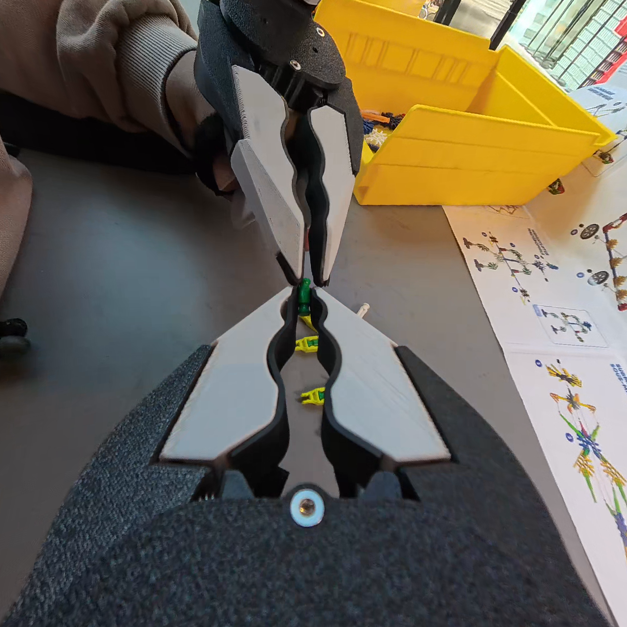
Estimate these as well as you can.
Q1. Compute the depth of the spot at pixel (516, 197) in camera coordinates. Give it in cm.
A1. It's about 38.6 cm away.

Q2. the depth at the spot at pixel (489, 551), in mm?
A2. It's about 46 mm away.

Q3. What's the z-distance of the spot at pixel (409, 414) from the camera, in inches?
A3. About 2.9 in from the camera.

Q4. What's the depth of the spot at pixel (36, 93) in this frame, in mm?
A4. I'd estimate 217 mm.

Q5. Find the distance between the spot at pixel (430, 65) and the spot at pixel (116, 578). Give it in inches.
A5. Somewhere around 21.4 in.

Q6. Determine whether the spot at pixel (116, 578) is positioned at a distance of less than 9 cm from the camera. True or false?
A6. true

